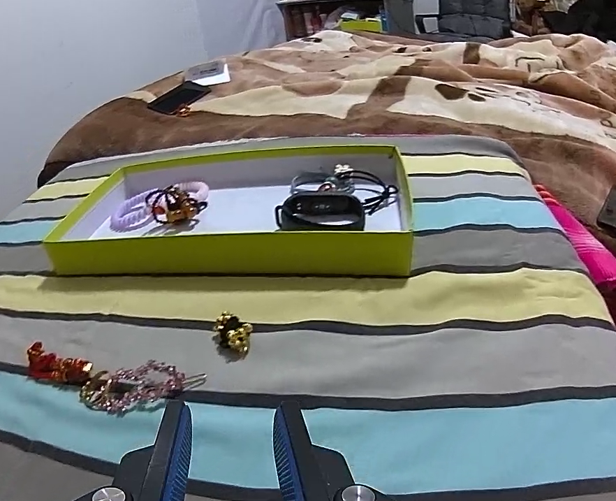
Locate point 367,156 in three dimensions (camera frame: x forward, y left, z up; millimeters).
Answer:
(388, -56, 87)

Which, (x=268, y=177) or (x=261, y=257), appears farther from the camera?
(x=268, y=177)

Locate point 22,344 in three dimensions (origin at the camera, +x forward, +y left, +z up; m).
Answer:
(0.247, 0.197, -0.062)

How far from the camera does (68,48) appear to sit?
142.1 centimetres

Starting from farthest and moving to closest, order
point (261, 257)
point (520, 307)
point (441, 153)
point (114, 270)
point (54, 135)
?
point (54, 135), point (441, 153), point (114, 270), point (261, 257), point (520, 307)

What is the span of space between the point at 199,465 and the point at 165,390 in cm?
4.7

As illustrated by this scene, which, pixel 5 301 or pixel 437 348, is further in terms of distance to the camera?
pixel 5 301

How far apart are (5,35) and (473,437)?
179.2cm

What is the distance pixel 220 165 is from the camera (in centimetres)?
41.0

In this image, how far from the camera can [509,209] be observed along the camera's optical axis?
336 millimetres

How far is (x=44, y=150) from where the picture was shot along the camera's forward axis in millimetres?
1451

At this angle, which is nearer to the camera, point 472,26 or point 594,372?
point 594,372

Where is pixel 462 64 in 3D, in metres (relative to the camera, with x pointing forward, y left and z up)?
(1.174, -0.489, 0.572)

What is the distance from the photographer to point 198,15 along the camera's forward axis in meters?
1.951

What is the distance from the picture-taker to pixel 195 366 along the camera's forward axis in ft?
0.734

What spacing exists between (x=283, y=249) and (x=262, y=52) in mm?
1199

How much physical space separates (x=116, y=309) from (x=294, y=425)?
8.23 inches

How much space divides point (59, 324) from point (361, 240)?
0.213 m

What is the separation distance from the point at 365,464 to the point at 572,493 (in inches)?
3.90

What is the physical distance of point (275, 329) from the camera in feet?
0.796

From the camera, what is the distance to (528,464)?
15.7 cm

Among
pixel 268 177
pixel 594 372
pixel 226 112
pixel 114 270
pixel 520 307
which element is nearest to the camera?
pixel 594 372

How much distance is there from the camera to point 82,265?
304mm
